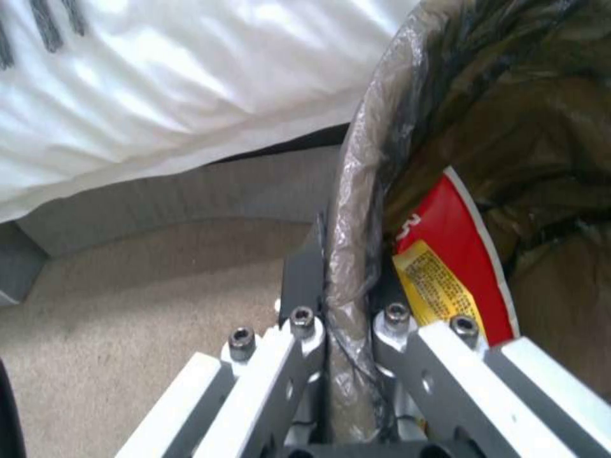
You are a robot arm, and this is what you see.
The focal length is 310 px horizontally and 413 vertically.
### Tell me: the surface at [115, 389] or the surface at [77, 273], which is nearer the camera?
the surface at [115, 389]

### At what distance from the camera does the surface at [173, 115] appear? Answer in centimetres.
37.9cm

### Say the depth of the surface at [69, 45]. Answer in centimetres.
33.5cm

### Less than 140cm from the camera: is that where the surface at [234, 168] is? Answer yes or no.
yes

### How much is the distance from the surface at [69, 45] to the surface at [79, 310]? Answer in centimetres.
45.5cm

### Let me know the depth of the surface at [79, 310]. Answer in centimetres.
63.3cm

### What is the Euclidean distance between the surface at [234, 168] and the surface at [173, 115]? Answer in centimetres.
23.3cm

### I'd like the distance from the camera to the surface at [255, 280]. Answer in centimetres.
63.1cm

